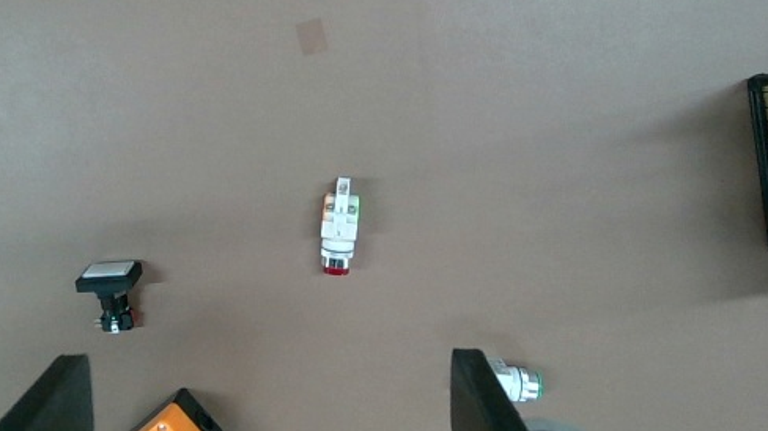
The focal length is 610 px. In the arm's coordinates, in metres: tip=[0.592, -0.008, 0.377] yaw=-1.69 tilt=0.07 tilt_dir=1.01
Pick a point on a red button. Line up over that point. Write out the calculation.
Red button: pixel (339, 228)
Spot straight below the gripper: (330, 180)
Offset right in the image ~ 0.007 m
Offset up in the image ~ -0.036 m
Image right, in the arm's axes = (cos(yaw), sin(yaw)) = (cos(-1.69), sin(-1.69)) = (-0.119, -0.993)
Image up, in the arm's axes = (-sin(yaw), cos(yaw)) = (0.993, -0.119)
Move = offset right * image right + offset up * image up = 0.007 * (-0.119, -0.993) + (-0.036) * (0.993, -0.119) = (-0.037, -0.003) m
New position = tip + move = (0.592, -0.008) + (-0.037, -0.003) = (0.555, -0.011) m
Length of the move = sqrt((-0.037)**2 + (-0.003)**2) = 0.037 m
Lined up before moving (within 0.02 m)? 0.037 >= 0.02, so no
